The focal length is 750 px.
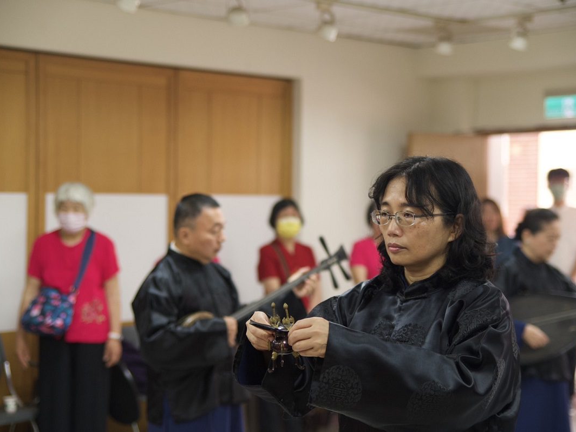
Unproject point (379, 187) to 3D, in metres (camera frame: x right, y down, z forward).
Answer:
(0.24, -0.08, 1.99)

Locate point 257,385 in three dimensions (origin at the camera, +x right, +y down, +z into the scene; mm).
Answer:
(-79, 443, 1977)

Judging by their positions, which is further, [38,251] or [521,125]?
[521,125]

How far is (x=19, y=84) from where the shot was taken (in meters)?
5.27

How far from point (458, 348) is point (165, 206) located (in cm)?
444

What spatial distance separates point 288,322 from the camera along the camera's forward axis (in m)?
1.83

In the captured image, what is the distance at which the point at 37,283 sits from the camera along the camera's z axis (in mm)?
4717

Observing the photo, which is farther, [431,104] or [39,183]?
[431,104]

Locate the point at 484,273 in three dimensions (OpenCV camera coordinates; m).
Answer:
(0.51, 0.15, 1.94)

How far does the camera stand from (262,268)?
17.4ft

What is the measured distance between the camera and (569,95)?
6791 millimetres

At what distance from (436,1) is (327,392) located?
14.6ft

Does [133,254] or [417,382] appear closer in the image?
[417,382]

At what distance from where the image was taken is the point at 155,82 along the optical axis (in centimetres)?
595

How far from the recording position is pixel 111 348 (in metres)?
4.66

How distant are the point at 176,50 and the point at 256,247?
178 cm

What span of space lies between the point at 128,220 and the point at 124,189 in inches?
9.4

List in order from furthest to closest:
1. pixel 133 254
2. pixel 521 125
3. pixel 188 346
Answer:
1. pixel 521 125
2. pixel 133 254
3. pixel 188 346

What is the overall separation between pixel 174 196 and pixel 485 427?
4.49m

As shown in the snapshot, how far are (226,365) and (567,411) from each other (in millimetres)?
1930

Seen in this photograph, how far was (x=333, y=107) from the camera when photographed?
687 cm

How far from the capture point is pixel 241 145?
6493mm

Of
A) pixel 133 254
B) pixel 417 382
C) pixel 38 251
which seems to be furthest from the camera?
pixel 133 254
